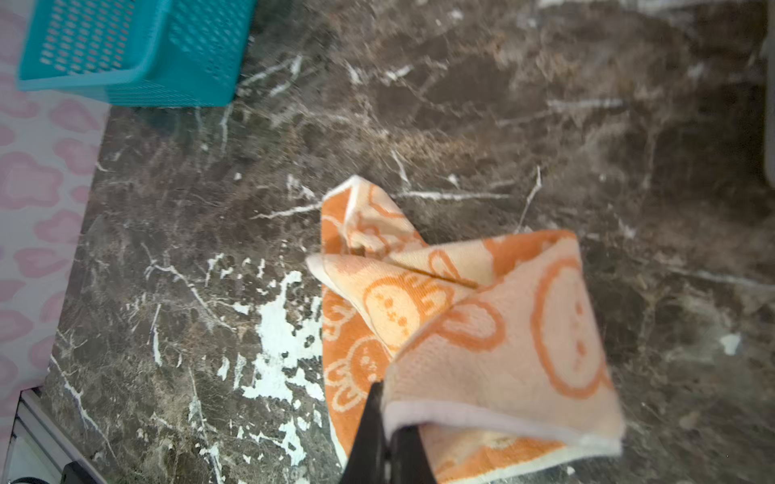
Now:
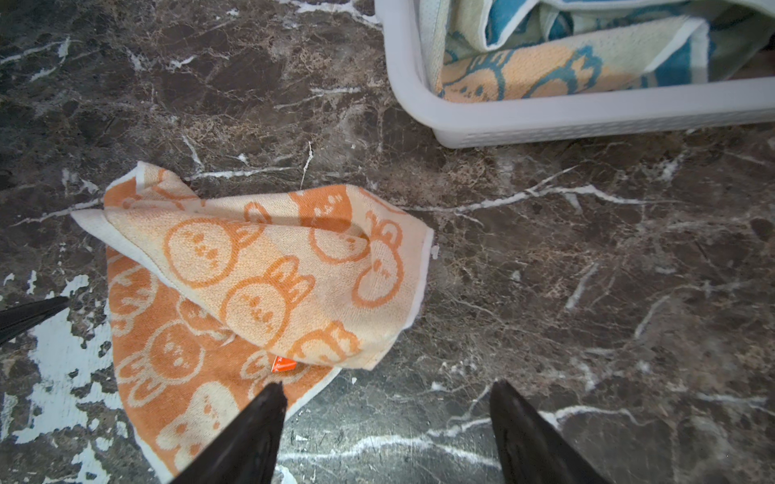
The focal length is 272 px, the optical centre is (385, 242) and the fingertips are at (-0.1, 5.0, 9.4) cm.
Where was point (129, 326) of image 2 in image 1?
[337, 332]
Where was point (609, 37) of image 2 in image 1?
out of view
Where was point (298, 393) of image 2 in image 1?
[499, 461]
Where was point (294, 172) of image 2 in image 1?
[514, 202]
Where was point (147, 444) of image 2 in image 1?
[342, 447]
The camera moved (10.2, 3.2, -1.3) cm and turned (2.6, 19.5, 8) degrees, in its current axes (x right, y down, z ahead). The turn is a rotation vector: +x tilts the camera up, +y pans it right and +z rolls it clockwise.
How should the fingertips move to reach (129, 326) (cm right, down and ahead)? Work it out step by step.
Match in image 1: (337, 332)
Lens distortion: small
With the camera's turn undone = (337, 332) rotated by (-2.6, -19.5, -8) degrees = (246, 372)
Shift in x = 246 - 129 = 117 px
Pixels from centre = 246 - 385 = -139 px
Depth = (focal length * move right - pixels from centre * move ahead) / shift = (272 * 10.2 - (-139) * (-1.3)) / 117 = (2774.4 - 180.7) / 117 = 2593.7 / 117 = 22.2 cm
Right of the camera: about -21.0 cm
Down from the camera: about 6.4 cm
From the fingertips = (right, down, depth) - fingertips = (-21.0, 6.4, 22.2) - (-0.1, 5.0, 9.4) = (-20.9, 1.4, 12.8) cm
Between the fingers? no
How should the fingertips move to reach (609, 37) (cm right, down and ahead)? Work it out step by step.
Match in image 1: out of view, so can't triangulate
Depth: about 15.9 cm
Right of the camera: about 13.1 cm
Down from the camera: about -11.3 cm
From the fingertips = (right, down, depth) - fingertips = (13.1, -11.3, 15.9) - (-0.1, 5.0, 9.4) = (13.2, -16.3, 6.5) cm
Between the fingers? no
